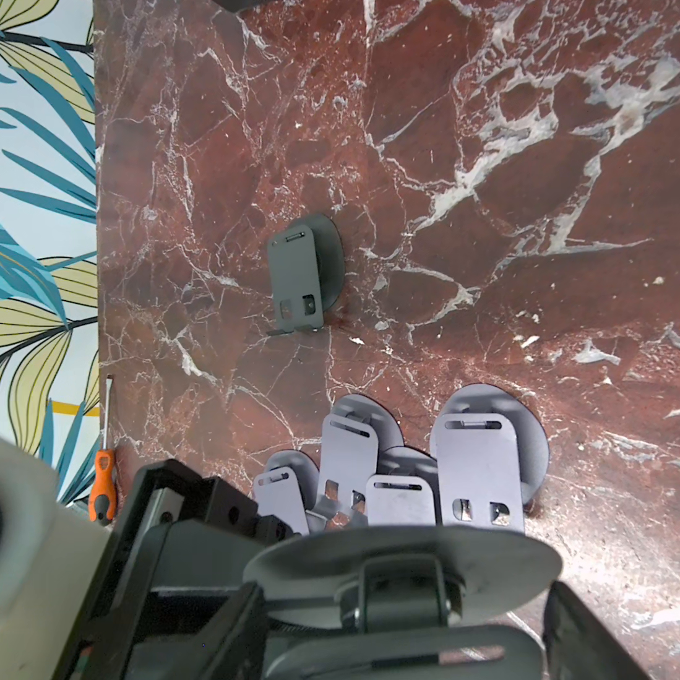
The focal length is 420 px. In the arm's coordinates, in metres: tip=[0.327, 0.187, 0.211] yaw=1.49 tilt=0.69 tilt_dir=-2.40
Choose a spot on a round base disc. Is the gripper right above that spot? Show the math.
Round base disc: at (491, 559)
Spot straight below the gripper: (402, 603)
Offset right in the picture ≈ 0.016 m
Offset up in the picture ≈ 0.009 m
Picture right, in the arm's axes = (cos(yaw), sin(yaw)) = (cos(1.49), sin(1.49)) = (0.081, 0.997)
Picture up, in the arm's axes = (-sin(yaw), cos(yaw)) = (-0.997, 0.081)
Move = offset right × picture right + offset up × picture up = 0.016 × (0.081, 0.997) + 0.009 × (-0.997, 0.081) = (-0.008, 0.017) m
Goal = tip + move = (0.327, 0.187) + (-0.008, 0.017) = (0.319, 0.204) m
Length of the move = √((-0.008)² + 0.017²) = 0.019 m
Lined up (within 0.02 m)? 0.019 < 0.02, so yes
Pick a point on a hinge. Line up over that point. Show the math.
Hinge: at (398, 594)
Spot straight below the gripper: (402, 603)
Offset right in the picture ≈ 0.003 m
Offset up in the picture ≈ 0.006 m
Picture right, in the arm's axes = (cos(yaw), sin(yaw)) = (cos(1.49), sin(1.49)) = (0.081, 0.997)
Picture up, in the arm's axes = (-sin(yaw), cos(yaw)) = (-0.997, 0.081)
Move = offset right × picture right + offset up × picture up = 0.003 × (0.081, 0.997) + 0.006 × (-0.997, 0.081) = (-0.006, 0.003) m
Goal = tip + move = (0.327, 0.187) + (-0.006, 0.003) = (0.321, 0.190) m
Length of the move = √((-0.006)² + 0.003²) = 0.007 m
Already lined up (within 0.02 m)? 0.007 < 0.02, so yes
